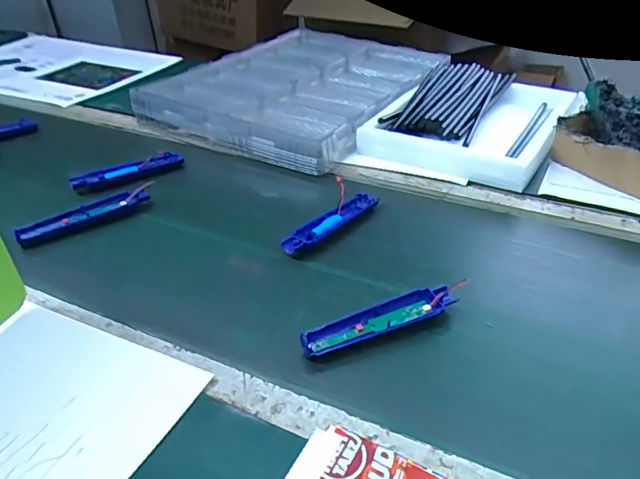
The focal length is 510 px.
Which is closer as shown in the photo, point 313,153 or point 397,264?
point 397,264

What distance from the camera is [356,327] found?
53.0 centimetres

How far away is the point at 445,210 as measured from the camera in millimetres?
742

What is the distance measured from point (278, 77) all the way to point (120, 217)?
0.50 m

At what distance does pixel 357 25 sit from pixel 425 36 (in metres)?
0.28

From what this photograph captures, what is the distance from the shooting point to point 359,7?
79.56 inches

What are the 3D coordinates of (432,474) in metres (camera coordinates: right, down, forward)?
(0.086, 0.180, 0.387)

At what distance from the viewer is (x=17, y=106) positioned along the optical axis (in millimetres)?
1019

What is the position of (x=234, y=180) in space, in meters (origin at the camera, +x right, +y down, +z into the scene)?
(-0.141, -0.099, 0.872)

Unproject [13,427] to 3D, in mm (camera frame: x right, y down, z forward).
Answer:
(-260, 160, 461)

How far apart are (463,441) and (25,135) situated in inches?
37.32

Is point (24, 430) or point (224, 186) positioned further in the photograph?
point (224, 186)

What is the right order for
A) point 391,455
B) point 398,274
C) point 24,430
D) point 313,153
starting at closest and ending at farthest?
point 391,455 < point 24,430 < point 398,274 < point 313,153

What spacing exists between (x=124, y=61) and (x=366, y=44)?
0.63 m

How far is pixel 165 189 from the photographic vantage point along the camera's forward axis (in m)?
0.83

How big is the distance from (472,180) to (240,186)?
0.37 metres

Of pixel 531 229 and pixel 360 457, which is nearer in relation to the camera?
pixel 360 457

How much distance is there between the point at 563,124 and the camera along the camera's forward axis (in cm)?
79.0

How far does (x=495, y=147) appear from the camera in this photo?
816mm

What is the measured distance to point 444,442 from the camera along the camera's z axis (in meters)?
0.54

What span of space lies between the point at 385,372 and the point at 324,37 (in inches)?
41.36

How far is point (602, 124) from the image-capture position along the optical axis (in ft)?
2.56

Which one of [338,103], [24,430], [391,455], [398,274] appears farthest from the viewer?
[338,103]
